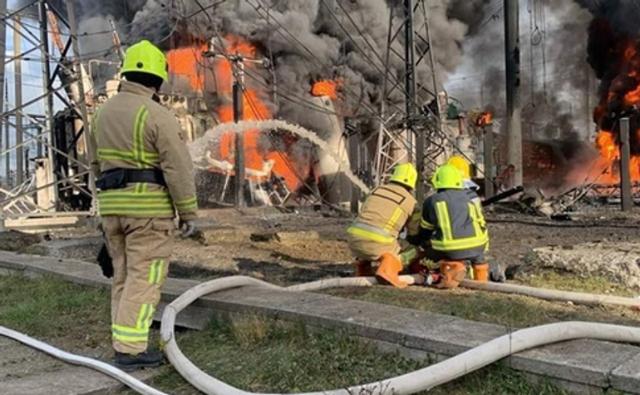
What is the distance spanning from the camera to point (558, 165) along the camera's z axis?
33281 mm

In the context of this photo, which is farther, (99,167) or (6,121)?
(6,121)

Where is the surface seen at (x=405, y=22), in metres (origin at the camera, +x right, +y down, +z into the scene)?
(1.91, -3.92, 13.26)

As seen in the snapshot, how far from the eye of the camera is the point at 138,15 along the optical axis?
2656cm

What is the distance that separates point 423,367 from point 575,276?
142 inches

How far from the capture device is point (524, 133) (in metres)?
37.5

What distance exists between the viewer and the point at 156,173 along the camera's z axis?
3232mm

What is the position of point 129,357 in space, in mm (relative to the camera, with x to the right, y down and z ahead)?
(-999, 840, 3090)

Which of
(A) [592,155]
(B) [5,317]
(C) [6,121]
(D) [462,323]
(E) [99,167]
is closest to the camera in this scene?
(D) [462,323]

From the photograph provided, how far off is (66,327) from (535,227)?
9.78 m

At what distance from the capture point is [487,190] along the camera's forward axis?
16828mm

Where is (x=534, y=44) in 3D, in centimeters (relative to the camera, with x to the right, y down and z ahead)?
(988, -706, 2723)

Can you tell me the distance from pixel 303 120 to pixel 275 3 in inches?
215

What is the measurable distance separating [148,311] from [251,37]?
24.7m

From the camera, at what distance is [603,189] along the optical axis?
20969mm

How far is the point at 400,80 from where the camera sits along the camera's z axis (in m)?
14.5

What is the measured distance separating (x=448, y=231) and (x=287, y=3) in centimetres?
2362

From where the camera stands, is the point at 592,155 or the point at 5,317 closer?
the point at 5,317

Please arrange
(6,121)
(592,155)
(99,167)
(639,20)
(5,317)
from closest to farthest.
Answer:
(99,167), (5,317), (6,121), (639,20), (592,155)

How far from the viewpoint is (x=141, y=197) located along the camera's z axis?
10.4 ft

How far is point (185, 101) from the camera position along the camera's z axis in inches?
850

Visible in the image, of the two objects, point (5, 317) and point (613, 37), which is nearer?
point (5, 317)

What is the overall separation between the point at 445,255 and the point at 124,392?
3163mm
